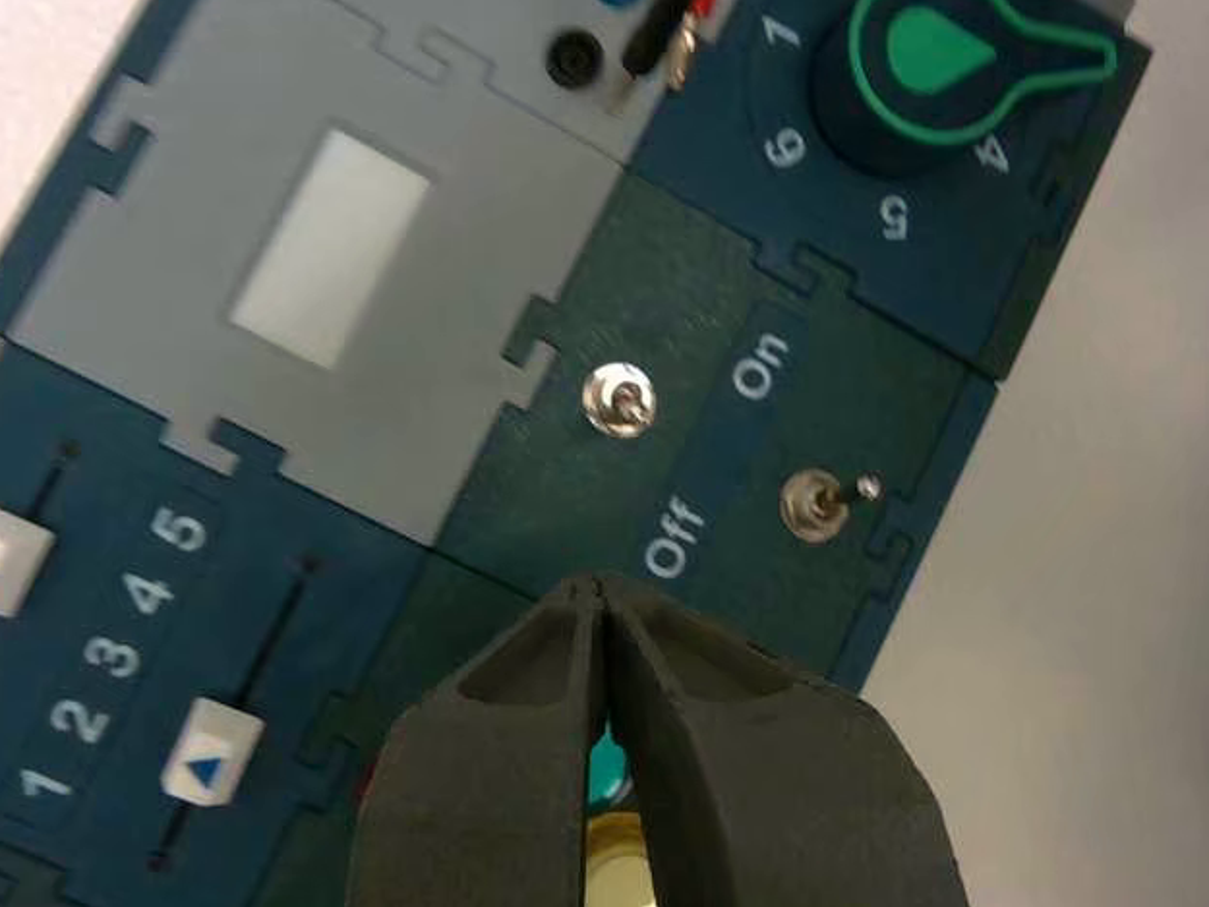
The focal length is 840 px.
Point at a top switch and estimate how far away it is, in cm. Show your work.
Location: (619, 399)
Endpoints: (619, 362), (619, 438)
Apparent size = 438 − 362 = 76 px
Actual size ≈ 1.7 cm
Distance from the camera = focal length × actual size ÷ apparent size = 840 × 1.7 ÷ 76 = 18.8 cm
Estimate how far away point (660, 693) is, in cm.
9.4
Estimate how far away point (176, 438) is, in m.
0.18
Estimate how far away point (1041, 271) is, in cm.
20.9
